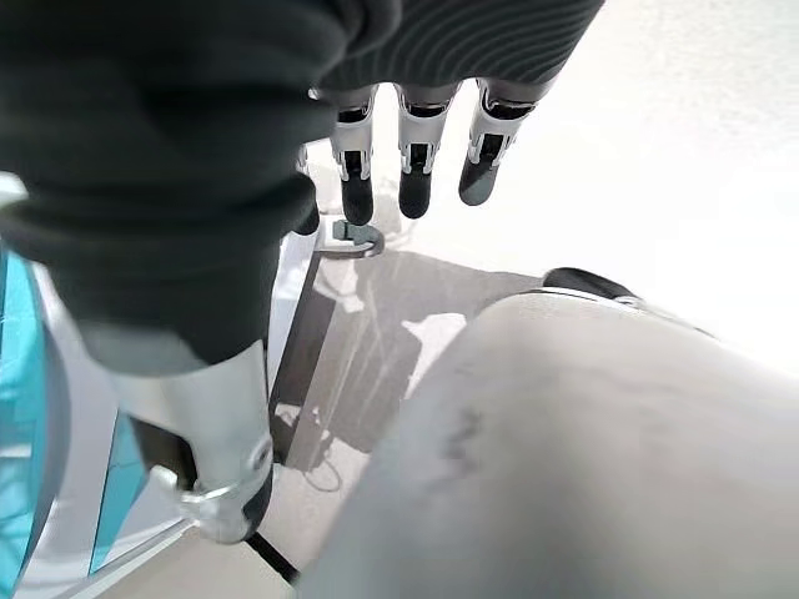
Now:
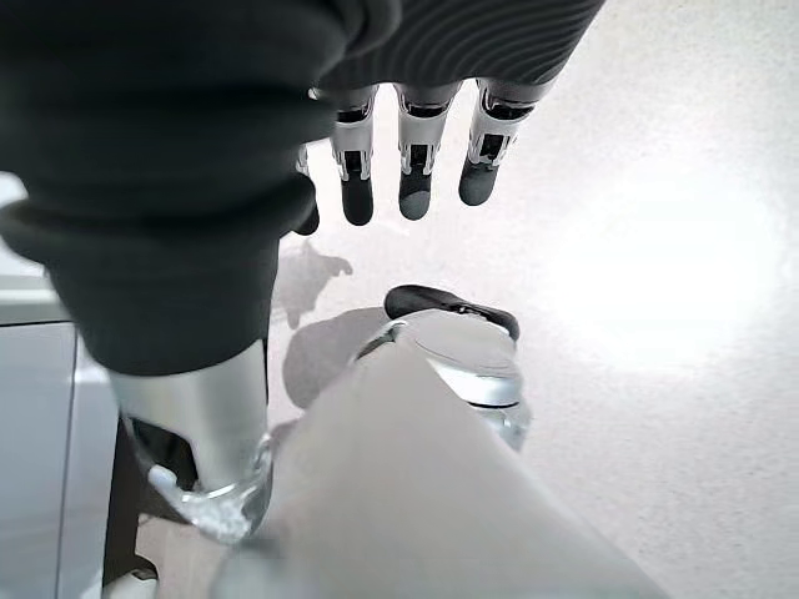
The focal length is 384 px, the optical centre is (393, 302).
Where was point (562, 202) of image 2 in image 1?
[789, 206]
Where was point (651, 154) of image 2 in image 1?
out of view
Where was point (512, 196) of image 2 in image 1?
[727, 188]
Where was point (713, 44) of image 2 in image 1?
out of view
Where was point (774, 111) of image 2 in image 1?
out of view
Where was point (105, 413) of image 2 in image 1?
[280, 318]
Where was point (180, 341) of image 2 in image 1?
on the gripper
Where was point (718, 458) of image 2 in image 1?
out of view
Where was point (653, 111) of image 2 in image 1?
out of view
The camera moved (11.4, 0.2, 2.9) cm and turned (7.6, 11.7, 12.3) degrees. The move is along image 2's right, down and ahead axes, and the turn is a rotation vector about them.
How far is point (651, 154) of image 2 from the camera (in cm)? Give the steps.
Match in image 1: out of view, so can't triangulate
Estimated depth: about 51.6 cm
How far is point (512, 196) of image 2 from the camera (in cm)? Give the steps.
Match in image 1: (727, 188)
Lens distortion: small
Corrected for the turn = (727, 188) rotated by (-7.6, -11.7, -12.3) degrees = (580, 203)
Disparity in x = 580 - 512 = 68 px
Pixels from centre = 580 - 393 = 187 px
Depth = (focal length * move right - pixels from centre * move ahead) / disparity = (384 * 11.4 - 187 * 2.9) / 68 = (4377.6 - 542.3) / 68 = 3835.3 / 68 = 56.4 cm
